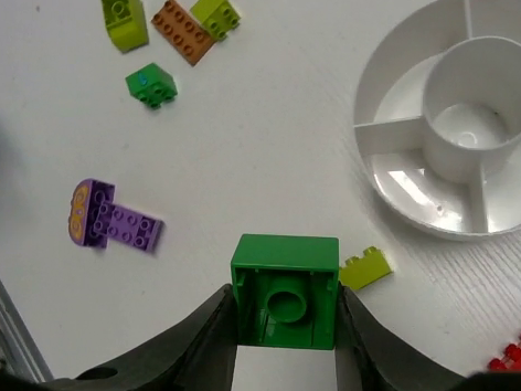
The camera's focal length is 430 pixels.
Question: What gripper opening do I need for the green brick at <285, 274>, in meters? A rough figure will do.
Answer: Looks like 0.03 meters.

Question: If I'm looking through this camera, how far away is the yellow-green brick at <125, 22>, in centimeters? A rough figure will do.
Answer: I'd estimate 41 centimeters.

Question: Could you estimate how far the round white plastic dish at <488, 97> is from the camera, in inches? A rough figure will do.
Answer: I'd say 11 inches.

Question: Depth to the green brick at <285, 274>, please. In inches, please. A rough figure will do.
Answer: It's 5 inches away.

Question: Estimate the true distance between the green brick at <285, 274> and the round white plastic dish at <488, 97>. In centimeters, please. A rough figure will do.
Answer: My estimate is 23 centimeters.

